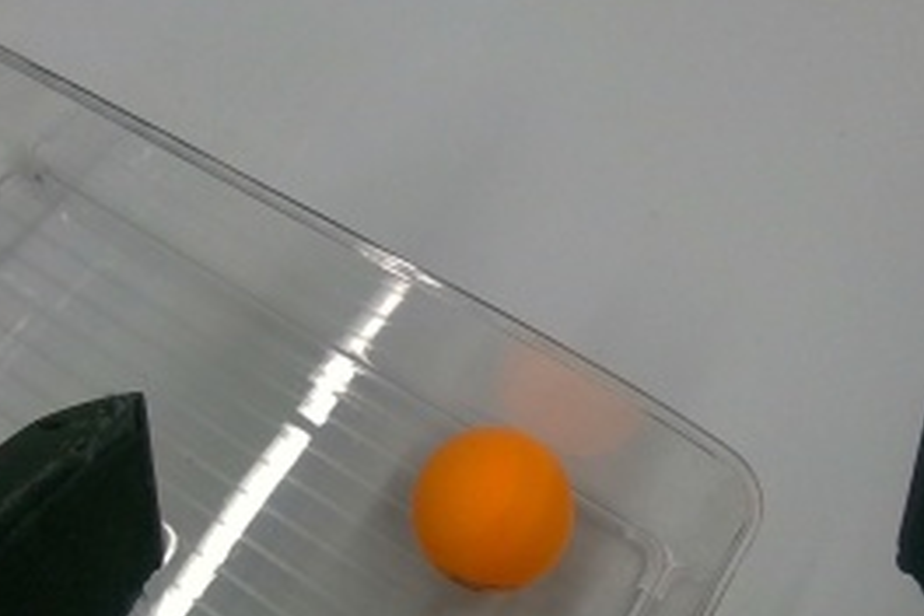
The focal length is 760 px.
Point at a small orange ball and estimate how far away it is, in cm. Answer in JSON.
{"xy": [491, 502], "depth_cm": 17.6}
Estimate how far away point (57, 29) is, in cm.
28.9
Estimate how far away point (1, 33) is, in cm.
29.0
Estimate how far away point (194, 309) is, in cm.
24.4
